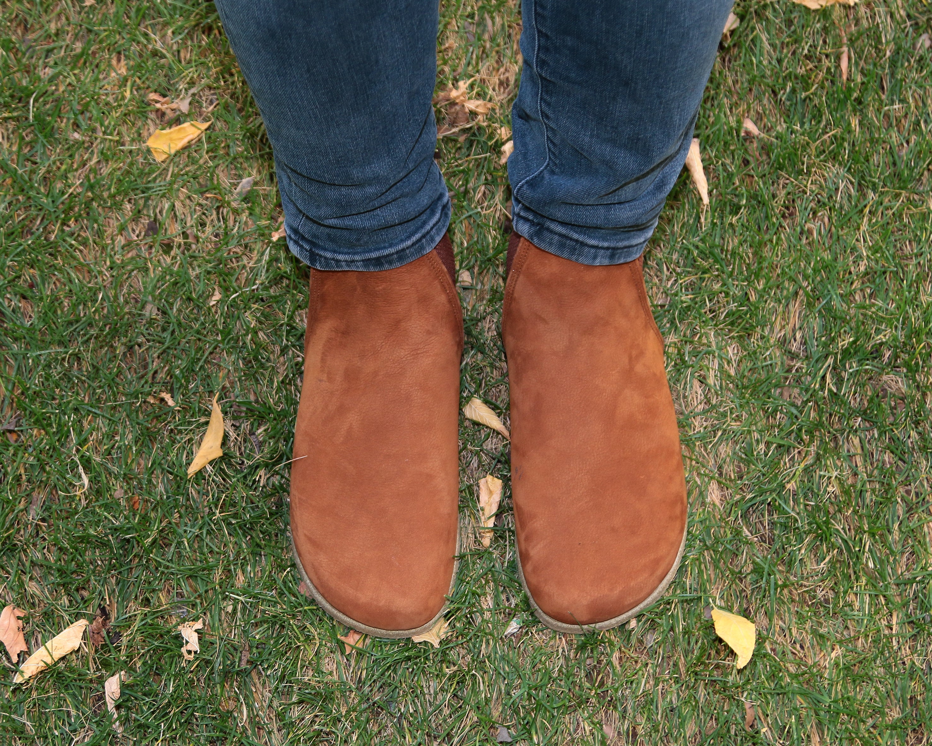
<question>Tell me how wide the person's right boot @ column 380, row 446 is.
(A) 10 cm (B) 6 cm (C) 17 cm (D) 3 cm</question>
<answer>A</answer>
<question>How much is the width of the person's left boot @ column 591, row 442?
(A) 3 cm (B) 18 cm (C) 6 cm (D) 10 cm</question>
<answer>D</answer>
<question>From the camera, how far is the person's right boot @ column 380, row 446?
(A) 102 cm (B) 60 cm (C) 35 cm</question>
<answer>B</answer>
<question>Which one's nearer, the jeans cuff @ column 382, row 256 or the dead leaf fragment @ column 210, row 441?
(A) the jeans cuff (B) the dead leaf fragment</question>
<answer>A</answer>
